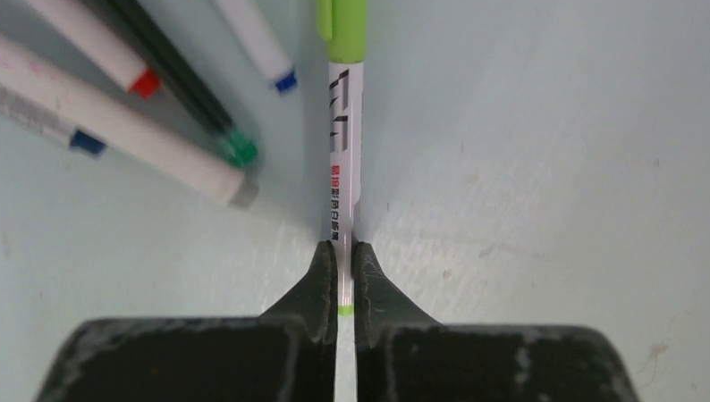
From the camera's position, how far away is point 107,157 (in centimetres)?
12.9

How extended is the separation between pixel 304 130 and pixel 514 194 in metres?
0.086

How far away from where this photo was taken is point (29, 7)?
10.4cm

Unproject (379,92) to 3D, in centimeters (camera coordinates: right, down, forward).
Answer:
(0.8, -3.6, 12.6)

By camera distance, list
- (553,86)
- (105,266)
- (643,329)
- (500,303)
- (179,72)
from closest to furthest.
(179,72) → (553,86) → (105,266) → (500,303) → (643,329)

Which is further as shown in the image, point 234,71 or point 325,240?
point 325,240

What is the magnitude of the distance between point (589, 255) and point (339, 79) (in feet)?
0.461

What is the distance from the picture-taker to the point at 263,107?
0.411 ft

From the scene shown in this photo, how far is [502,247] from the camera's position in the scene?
0.166 metres

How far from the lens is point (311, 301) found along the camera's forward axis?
87 millimetres

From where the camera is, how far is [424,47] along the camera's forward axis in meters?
0.121

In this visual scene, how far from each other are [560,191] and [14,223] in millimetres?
207

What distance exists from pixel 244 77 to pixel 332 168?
39mm

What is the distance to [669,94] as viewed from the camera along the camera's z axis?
0.136m

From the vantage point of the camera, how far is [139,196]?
0.450 ft

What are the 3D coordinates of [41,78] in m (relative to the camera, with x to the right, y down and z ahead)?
(-0.085, -0.033, 0.104)

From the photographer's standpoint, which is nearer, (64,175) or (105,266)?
(64,175)

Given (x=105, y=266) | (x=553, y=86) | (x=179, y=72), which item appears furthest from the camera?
(x=105, y=266)

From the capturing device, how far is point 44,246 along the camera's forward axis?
144 mm

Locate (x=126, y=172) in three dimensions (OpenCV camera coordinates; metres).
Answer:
(-0.079, -0.010, 0.132)

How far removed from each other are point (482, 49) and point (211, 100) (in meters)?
0.086

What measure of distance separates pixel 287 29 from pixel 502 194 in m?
0.099

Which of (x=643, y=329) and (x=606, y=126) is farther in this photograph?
(x=643, y=329)
